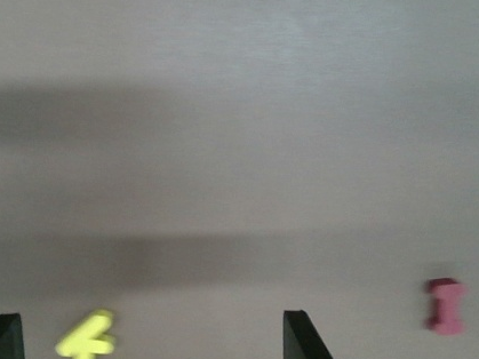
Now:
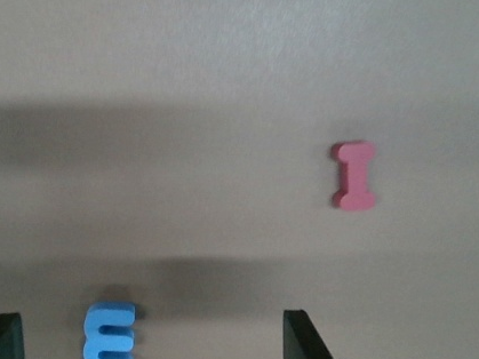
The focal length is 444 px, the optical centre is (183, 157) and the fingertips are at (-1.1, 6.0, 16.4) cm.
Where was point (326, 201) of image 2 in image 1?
[421, 325]
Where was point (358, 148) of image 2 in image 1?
[452, 288]
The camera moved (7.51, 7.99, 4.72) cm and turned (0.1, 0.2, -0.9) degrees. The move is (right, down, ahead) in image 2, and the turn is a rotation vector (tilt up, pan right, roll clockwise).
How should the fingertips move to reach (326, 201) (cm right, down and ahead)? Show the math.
Same point in image 1: (421, 325)
Lens distortion: small
Corrected for the turn = (421, 325) rotated by (-0.1, -0.2, 0.9) degrees = (416, 329)
Parallax in y = 329 - 201 = 128 px
Pixels from centre = 329 - 157 = 172 px
Depth = (focal length * move down - pixels from centre * move ahead) / parallax = (444 * 7.99 - 172 * 4.72) / 128 = (3547.56 - 811.84) / 128 = 2735.72 / 128 = 21.4 cm
Right of the camera = (x - centre x) * depth / focal length = (326 - 183) * 21.4 / 444 = 6.9 cm
Down from the camera = (y - centre y) * depth / focal length = (201 - 157) * 21.4 / 444 = 2.1 cm
Offset = (right, down, depth) - fingertips = (6.9, 2.1, 21.4) - (-1.1, 6.0, 16.4) = (8.0, -3.9, 5.0) cm
Is that point where the fingertips would close? no
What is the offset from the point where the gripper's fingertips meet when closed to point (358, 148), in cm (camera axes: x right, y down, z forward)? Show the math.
Same point in image 1: (452, 288)
Lens distortion: small
Corrected for the turn = (452, 288) rotated by (-0.1, -0.2, 0.9) degrees = (448, 293)
Parallax in y = 293 - 148 = 145 px
Pixels from centre = 293 - 157 = 136 px
Depth = (focal length * move down - pixels from centre * move ahead) / parallax = (444 * 7.99 - 136 * 4.72) / 145 = (3547.56 - 641.92) / 145 = 2905.64 / 145 = 20.0 cm
Right of the camera = (x - centre x) * depth / focal length = (358 - 183) * 20.0 / 444 = 7.9 cm
Down from the camera = (y - centre y) * depth / focal length = (148 - 157) * 20.0 / 444 = -0.4 cm
Offset = (right, down, depth) - fingertips = (7.9, -0.4, 20.0) - (-1.1, 6.0, 16.4) = (9.0, -6.4, 3.6) cm
Is that point where the fingertips would close? no
